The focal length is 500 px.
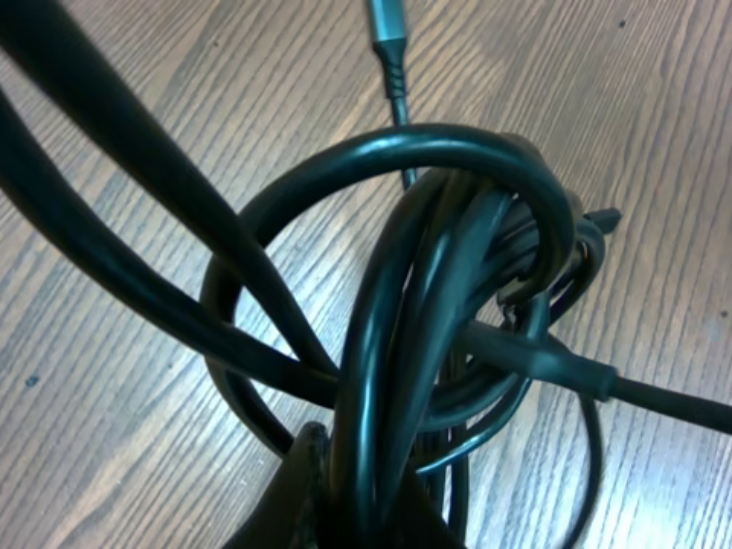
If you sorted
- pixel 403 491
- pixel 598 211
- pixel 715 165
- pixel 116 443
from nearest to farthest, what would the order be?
pixel 403 491 → pixel 116 443 → pixel 598 211 → pixel 715 165

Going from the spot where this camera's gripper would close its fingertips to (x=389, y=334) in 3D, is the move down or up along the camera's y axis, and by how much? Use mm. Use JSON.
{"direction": "up", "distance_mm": 24}

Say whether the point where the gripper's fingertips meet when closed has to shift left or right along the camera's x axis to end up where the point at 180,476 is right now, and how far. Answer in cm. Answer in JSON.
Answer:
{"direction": "left", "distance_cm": 9.0}

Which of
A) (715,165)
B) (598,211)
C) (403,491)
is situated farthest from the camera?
(715,165)

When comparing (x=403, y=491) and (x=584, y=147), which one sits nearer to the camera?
(x=403, y=491)

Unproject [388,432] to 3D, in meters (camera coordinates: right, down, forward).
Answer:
(0.003, 0.024, 0.074)

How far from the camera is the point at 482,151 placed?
7.7cm

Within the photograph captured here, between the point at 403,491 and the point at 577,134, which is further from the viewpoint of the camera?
the point at 577,134

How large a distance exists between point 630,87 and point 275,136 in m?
0.25

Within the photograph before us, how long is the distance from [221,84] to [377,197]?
4.91 inches

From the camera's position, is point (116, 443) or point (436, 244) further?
point (116, 443)

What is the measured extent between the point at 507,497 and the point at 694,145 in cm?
26.2

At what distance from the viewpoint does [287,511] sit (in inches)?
2.40

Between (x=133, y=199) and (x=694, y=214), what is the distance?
1.141 feet

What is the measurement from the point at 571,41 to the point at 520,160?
1.087 feet

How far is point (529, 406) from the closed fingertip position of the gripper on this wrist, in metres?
0.20

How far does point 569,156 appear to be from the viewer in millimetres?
323

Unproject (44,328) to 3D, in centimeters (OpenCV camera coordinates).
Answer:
(-17.2, 2.9, 26.0)

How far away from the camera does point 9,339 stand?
25.7 cm

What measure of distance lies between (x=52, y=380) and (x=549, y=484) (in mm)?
266

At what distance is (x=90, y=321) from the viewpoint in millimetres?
263

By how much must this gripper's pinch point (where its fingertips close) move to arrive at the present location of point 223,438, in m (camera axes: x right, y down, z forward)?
(-0.071, 0.051, 0.158)

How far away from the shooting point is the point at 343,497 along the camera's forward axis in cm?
7.2

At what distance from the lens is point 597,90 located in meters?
0.34

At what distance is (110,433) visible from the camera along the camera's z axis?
0.814 feet

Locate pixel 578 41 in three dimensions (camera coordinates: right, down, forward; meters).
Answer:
(0.151, -0.165, 0.352)

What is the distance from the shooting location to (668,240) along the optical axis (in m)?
0.31
